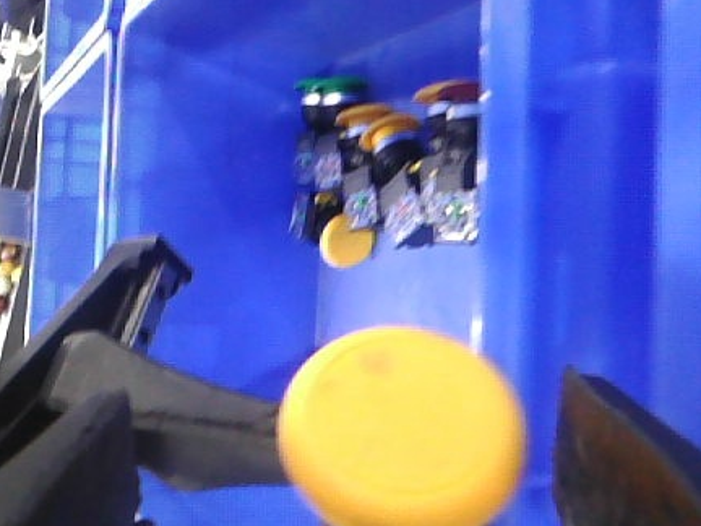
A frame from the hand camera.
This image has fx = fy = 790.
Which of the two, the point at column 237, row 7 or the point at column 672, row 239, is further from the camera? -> the point at column 237, row 7
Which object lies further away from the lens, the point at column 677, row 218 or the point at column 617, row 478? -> the point at column 677, row 218
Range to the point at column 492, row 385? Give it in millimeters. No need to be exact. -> 125mm
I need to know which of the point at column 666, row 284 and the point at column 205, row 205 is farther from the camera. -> the point at column 205, row 205
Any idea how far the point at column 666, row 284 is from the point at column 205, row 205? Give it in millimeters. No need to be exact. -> 473mm
